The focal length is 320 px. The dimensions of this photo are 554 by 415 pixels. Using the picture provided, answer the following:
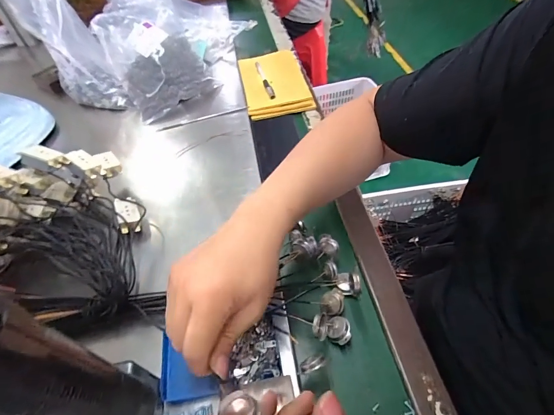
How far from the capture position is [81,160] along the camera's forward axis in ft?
1.369

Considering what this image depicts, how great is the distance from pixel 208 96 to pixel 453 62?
0.476 m

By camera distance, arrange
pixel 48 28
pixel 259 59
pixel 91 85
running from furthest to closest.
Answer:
pixel 259 59
pixel 91 85
pixel 48 28

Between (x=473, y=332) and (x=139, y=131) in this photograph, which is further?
(x=139, y=131)

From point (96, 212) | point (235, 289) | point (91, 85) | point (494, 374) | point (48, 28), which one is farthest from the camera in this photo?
point (91, 85)

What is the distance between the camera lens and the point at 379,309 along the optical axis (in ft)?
1.206

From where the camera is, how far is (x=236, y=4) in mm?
1021

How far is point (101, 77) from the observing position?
657 millimetres

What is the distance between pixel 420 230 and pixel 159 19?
86.9cm

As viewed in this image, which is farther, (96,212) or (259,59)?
(259,59)

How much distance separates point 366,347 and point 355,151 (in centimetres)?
21.7

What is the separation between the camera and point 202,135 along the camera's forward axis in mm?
606

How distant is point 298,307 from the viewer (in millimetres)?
363

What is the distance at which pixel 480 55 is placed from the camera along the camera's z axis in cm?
27.9

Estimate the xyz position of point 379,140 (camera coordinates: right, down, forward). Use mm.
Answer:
(117, -77, 371)

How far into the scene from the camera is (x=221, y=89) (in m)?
0.667

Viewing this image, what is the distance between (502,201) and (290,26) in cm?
136.5

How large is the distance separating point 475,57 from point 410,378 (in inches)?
12.08

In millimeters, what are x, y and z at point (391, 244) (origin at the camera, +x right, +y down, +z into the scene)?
(339, 110, 957)

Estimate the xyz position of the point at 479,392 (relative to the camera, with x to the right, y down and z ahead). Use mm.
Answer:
(194, 177, 310)

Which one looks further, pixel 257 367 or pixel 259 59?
pixel 259 59

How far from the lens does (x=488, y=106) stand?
0.281 metres

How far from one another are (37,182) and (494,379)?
544 mm
